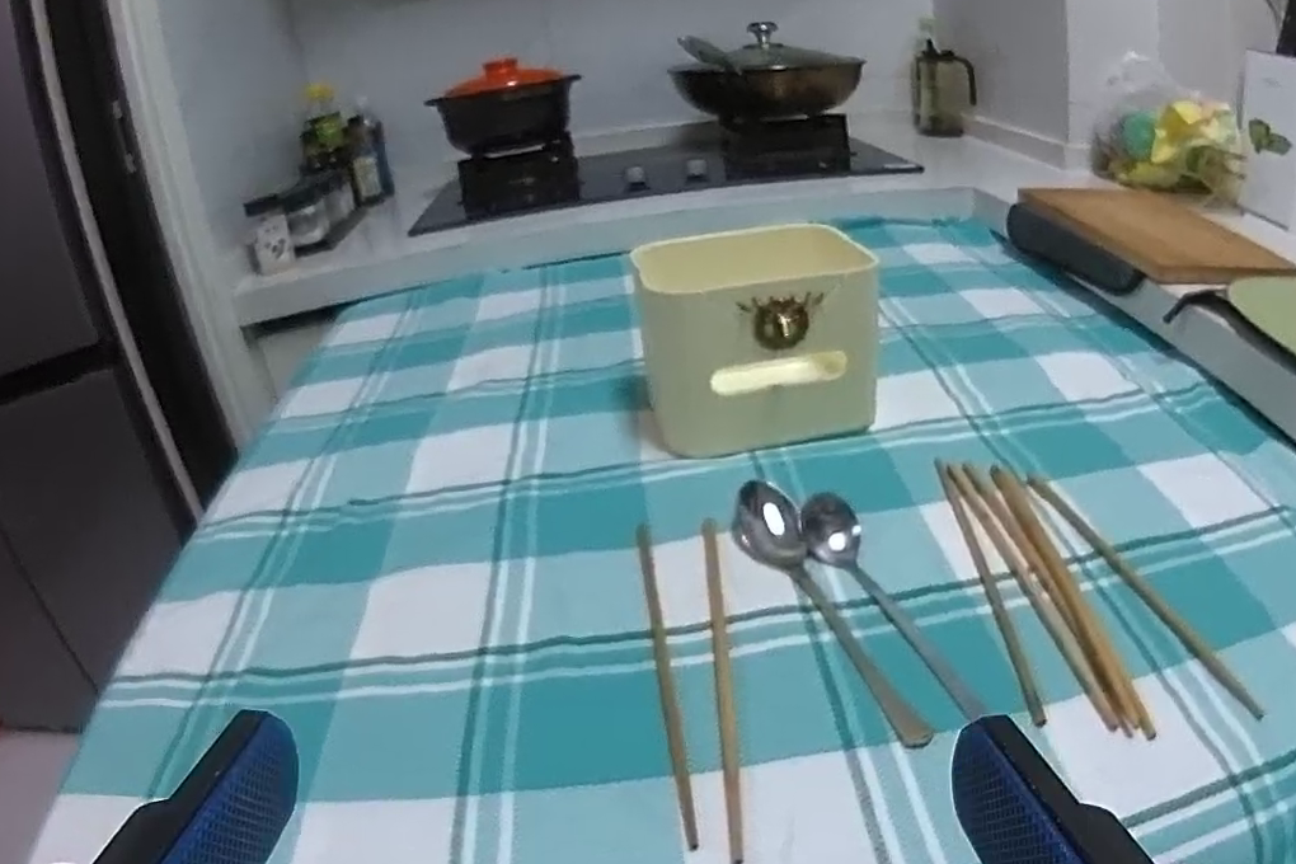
- Where, right or left, would the fridge located at (51, 484) be in a top-bottom flipped copy of the picture?
a. left
b. right
- a.
- Of the two sideways gaps around the chopstick located at (1039, 484), is the gap to the left border the smaller one?
a. no
b. yes
- a.
